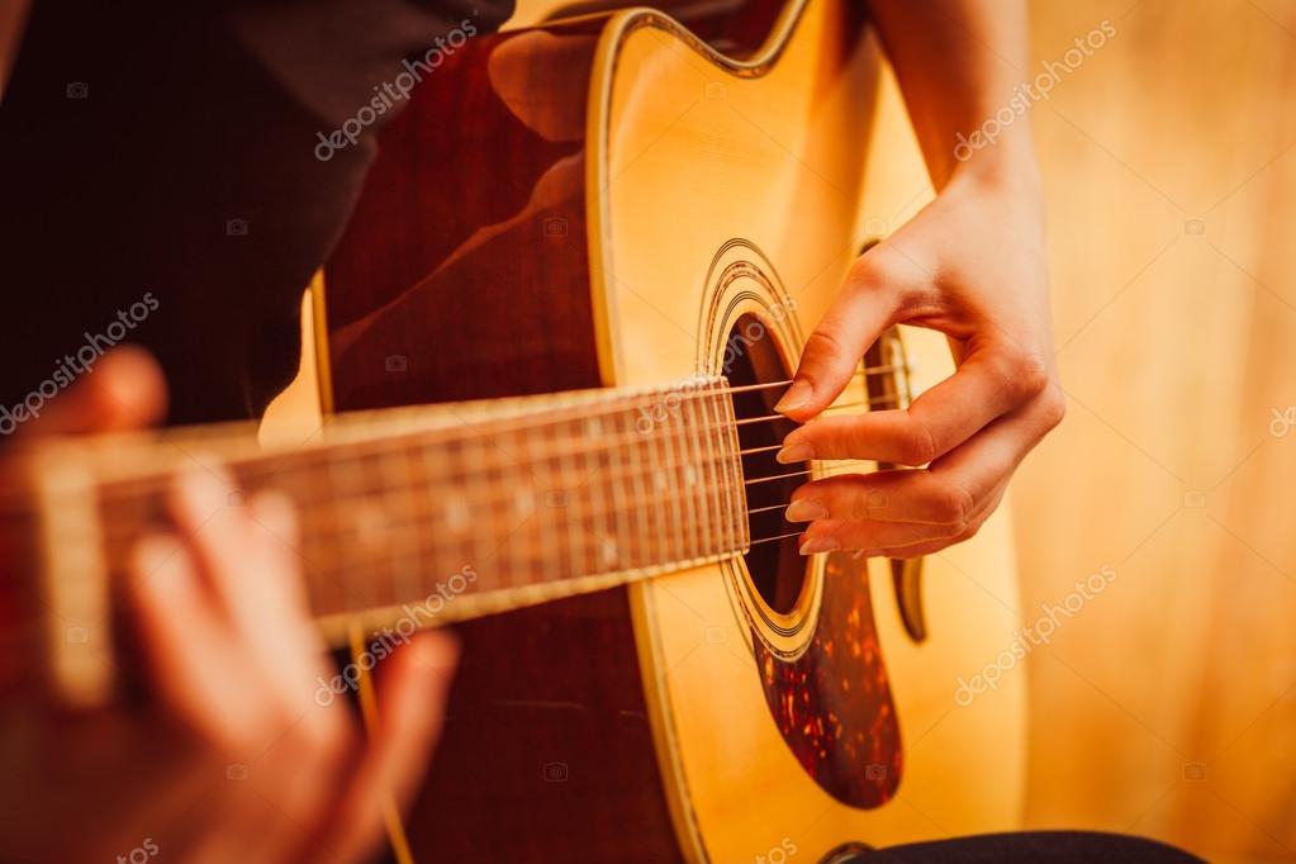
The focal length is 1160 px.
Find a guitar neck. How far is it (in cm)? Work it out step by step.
Location: (419, 508)
Edge pixels: (42, 544), (741, 471)
Size in the image = √((741 − 42)² + (544 − 471)²) = 703 px
Physical size ≈ 17.7 cm
Distance = focal length × physical size ÷ size in the image = 1160 × 17.7 ÷ 703 = 29.2 cm
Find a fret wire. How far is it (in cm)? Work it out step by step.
Location: (717, 474)
Edge pixels: (708, 399), (730, 549)
Size in the image = √((730 − 708)² + (549 − 399)²) = 152 px
Physical size ≈ 4.8 cm
Distance = focal length × physical size ÷ size in the image = 1160 × 4.8 ÷ 152 = 36.6 cm
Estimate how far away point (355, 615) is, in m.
0.275
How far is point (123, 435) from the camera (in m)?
0.262
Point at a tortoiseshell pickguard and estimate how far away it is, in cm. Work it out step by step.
Location: (839, 696)
Edge pixels: (829, 559), (851, 805)
Size in the image = √((851 − 829)² + (805 − 559)²) = 247 px
Physical size ≈ 9.5 cm
Distance = focal length × physical size ÷ size in the image = 1160 × 9.5 ÷ 247 = 44.6 cm
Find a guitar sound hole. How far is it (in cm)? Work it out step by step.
Location: (762, 437)
Edge pixels: (748, 314), (782, 613)
Size in the image = √((782 − 748)² + (613 − 314)²) = 301 px
Physical size ≈ 10.6 cm
Distance = focal length × physical size ÷ size in the image = 1160 × 10.6 ÷ 301 = 40.9 cm
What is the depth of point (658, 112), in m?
0.373
